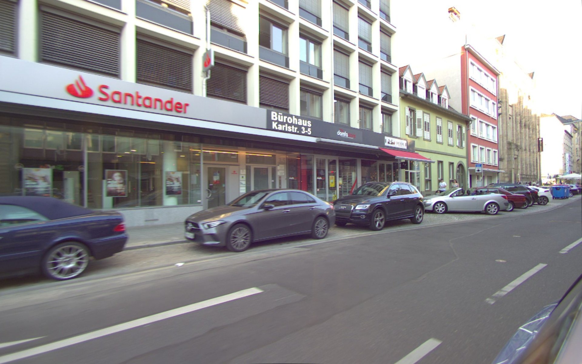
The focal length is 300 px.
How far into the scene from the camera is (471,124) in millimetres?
31989

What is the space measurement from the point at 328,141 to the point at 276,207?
8055 mm

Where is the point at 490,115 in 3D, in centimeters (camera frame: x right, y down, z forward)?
(2466, -739, 3657)

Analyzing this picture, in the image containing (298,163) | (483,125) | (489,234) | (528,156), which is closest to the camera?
(489,234)

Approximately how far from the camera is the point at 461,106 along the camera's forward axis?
3214cm

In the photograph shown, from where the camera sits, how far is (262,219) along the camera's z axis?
7.47 metres

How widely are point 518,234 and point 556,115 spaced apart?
89711 millimetres

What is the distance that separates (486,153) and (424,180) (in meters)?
16.4

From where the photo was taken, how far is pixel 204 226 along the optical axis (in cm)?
692

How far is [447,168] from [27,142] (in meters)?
30.0

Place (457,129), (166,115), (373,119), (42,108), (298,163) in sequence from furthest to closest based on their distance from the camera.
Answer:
(457,129), (373,119), (298,163), (166,115), (42,108)

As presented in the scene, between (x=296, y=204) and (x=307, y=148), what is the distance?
795cm

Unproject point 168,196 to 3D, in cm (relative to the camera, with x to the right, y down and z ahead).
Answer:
(-447, 66, 1139)

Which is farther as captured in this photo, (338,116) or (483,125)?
(483,125)

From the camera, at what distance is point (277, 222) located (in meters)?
7.76

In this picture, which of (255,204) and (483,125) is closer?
(255,204)

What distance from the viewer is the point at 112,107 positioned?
28.9 feet

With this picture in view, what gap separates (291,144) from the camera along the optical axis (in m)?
15.0

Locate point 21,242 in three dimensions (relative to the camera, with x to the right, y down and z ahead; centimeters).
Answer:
(-412, 96, 467)

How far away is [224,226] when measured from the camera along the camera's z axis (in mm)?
6886

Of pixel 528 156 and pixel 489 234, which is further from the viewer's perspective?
pixel 528 156

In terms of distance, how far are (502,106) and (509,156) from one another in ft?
22.1

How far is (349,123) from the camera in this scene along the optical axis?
19.0m
